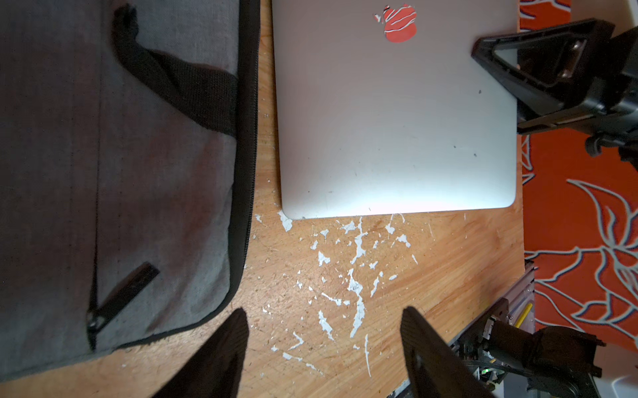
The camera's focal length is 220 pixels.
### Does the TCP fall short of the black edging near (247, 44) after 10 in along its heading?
no

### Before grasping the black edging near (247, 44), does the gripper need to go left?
yes

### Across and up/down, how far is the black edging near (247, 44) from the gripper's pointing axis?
1.9 in to the left; 4.1 in up

